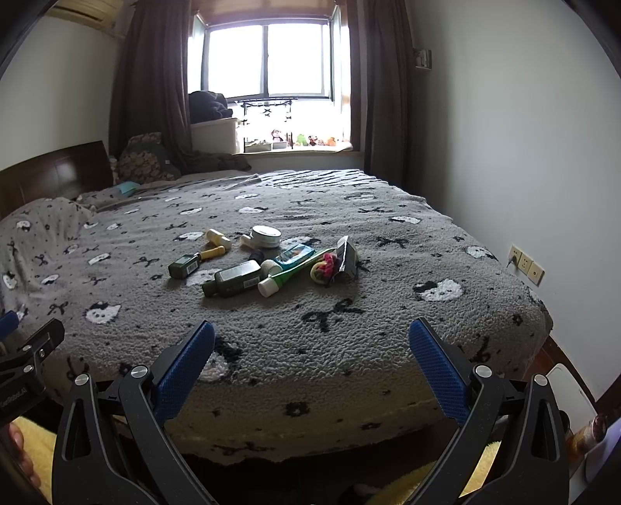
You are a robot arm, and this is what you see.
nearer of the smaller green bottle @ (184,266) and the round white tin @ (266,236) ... the smaller green bottle
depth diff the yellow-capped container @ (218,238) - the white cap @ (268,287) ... 16.5 centimetres
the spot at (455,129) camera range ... 127.4 centimetres
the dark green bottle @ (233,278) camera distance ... 37.8 centimetres
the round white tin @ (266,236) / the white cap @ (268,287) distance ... 16.2 centimetres
